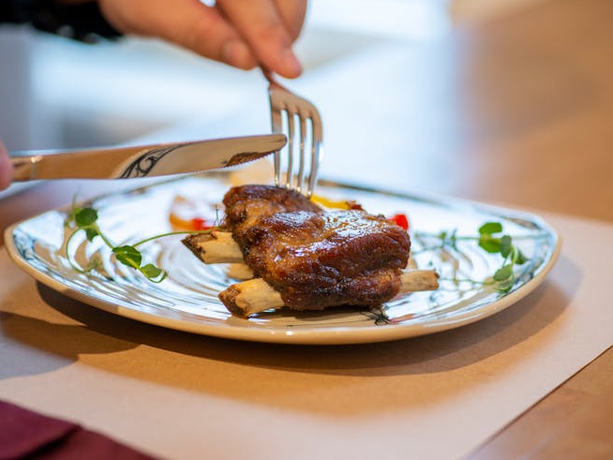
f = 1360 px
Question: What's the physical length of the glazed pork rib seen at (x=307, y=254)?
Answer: 114 mm.

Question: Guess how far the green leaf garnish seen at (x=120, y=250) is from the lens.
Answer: 646 mm.

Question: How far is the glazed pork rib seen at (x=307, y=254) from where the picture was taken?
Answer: 605 mm.

